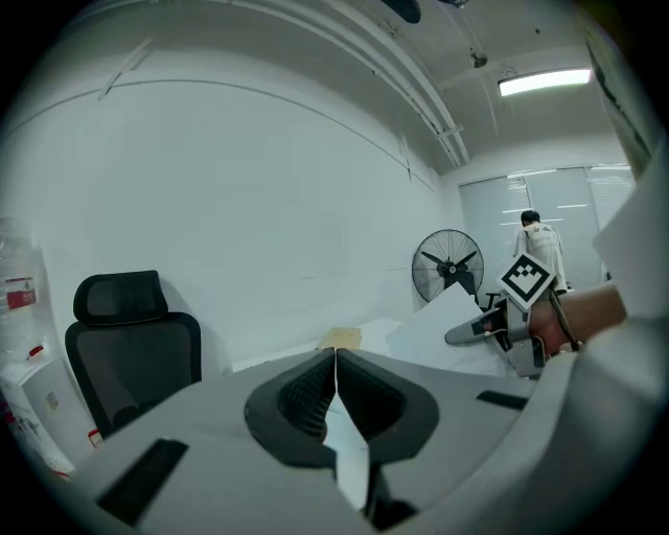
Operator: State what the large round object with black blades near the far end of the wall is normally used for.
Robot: Moving air to cool a room
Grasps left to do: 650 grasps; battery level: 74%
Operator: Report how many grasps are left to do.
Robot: 650 grasps
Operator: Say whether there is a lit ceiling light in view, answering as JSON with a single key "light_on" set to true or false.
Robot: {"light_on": true}
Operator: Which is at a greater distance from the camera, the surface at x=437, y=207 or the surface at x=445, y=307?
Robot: The surface at x=437, y=207
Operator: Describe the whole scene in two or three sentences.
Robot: A wide fisheye view shows a white-walled room, with a pair of dark gripper jaws in the foreground above a pale surface. A black mesh office chair stands on the left, and a large black fan is by the wall towards the back. On the right, an arm is near a device bearing a black-and-white square marker, and a person in a light top stands in the background.
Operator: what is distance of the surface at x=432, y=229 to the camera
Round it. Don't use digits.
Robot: One hundred eighty centimetres
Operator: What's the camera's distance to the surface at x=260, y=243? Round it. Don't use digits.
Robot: Sixty-five centimetres
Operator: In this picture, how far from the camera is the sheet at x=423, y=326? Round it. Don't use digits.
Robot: Twenty-eight centimetres
